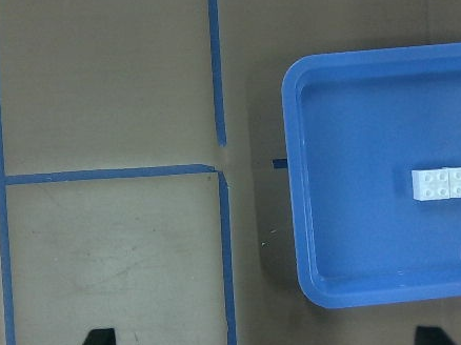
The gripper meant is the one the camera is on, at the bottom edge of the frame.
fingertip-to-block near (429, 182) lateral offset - 0.20 m right.
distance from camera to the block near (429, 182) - 0.52 m.
